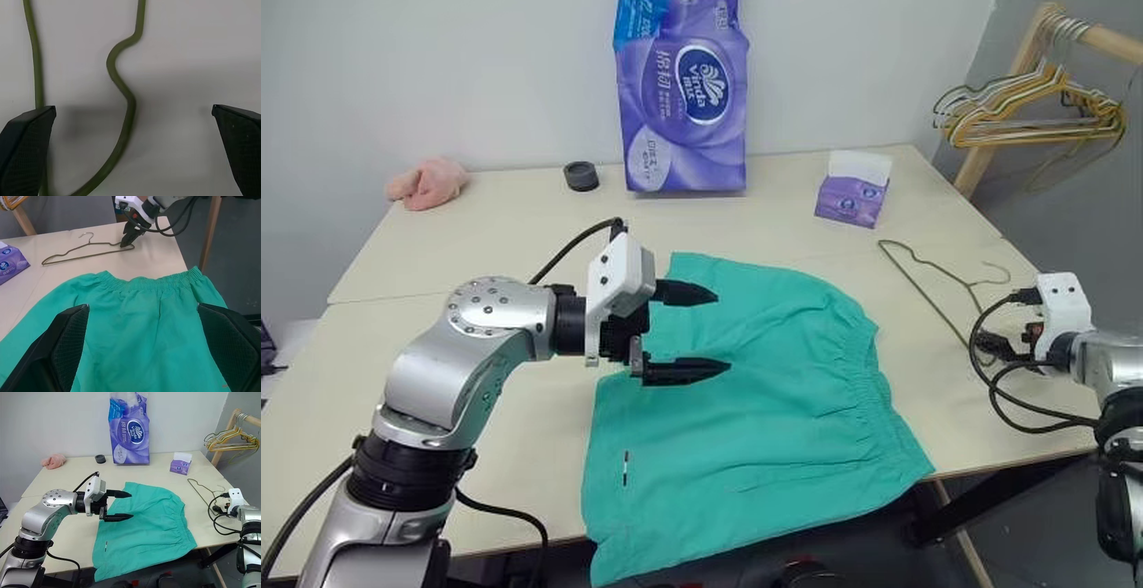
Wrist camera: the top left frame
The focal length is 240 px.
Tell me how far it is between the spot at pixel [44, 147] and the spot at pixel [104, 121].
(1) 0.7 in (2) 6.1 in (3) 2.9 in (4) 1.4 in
4
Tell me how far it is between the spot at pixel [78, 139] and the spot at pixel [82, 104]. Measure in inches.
0.7 in.
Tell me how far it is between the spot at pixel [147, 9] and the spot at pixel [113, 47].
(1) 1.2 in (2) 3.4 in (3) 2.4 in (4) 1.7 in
1
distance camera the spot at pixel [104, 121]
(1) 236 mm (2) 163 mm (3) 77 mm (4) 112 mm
4
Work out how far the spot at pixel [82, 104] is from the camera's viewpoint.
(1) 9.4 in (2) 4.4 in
2
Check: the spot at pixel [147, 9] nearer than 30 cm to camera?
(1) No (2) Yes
2
